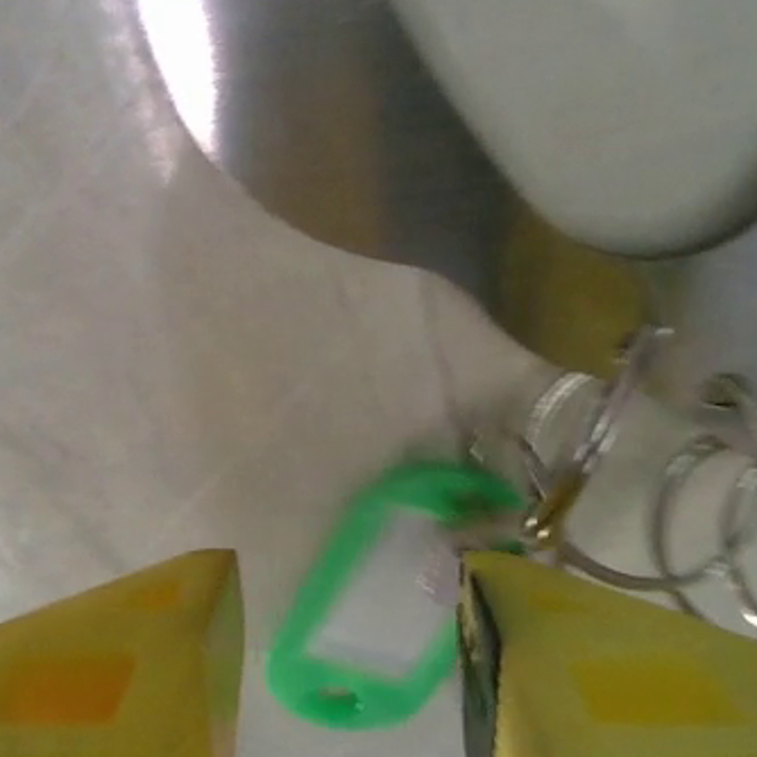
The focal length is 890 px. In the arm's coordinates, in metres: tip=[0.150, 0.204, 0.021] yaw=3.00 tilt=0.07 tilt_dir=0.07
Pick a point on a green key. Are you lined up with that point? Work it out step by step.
Green key: pixel (359, 624)
Going straight down, the gripper lands at: (357, 519)
Error right in the image ≈ 0.001 m
Error up in the image ≈ -0.018 m
Image right, in the arm's axes = (cos(yaw), sin(yaw)) = (cos(3.00), sin(3.00)) = (-0.990, 0.141)
Image up, in the arm's axes = (-sin(yaw), cos(yaw)) = (-0.141, -0.990)
Move = error right × image right + error up × image up = 0.001 × (-0.990, 0.141) + (-0.018) × (-0.141, -0.990) = (0.002, 0.018) m
New position = tip + move = (0.150, 0.204) + (0.002, 0.018) = (0.152, 0.222) m
Length of the move = √(0.002² + 0.018²) = 0.018 m
Lined up (within 0.02 m)? 0.018 < 0.02, so yes
